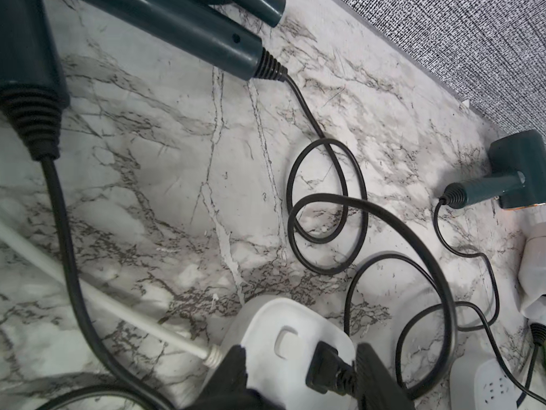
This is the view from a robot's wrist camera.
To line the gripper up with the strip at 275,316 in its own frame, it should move 1.1 centimetres to the left and 2.7 centimetres down.
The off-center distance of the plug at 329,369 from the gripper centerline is 1.7 centimetres to the right.
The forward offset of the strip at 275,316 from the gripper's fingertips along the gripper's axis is 4.0 centimetres.
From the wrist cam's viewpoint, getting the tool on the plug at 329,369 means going down.
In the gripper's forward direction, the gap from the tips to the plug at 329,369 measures 2.7 centimetres.
